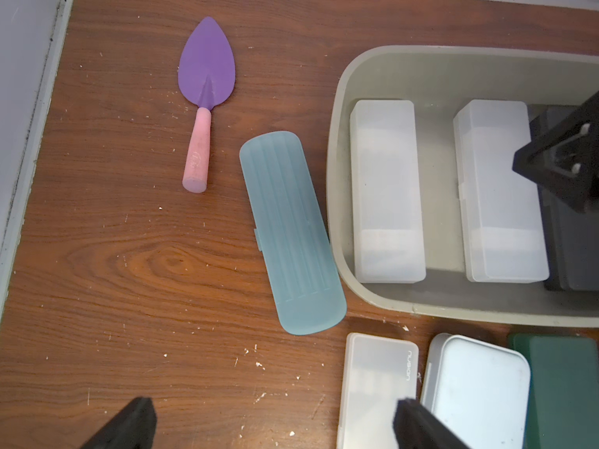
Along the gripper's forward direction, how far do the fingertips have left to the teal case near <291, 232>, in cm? 21.2 centimetres.
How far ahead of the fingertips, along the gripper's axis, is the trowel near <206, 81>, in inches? 13.3 inches.
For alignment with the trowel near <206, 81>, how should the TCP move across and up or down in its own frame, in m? Left by 0.088 metres and up by 0.115 metres.
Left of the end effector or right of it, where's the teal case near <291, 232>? Right.
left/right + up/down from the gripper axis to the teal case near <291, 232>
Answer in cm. Right by 2.0 centimetres and down by 3.2 centimetres.
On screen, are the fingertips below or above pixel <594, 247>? Below.
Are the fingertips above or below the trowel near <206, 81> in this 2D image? Below.
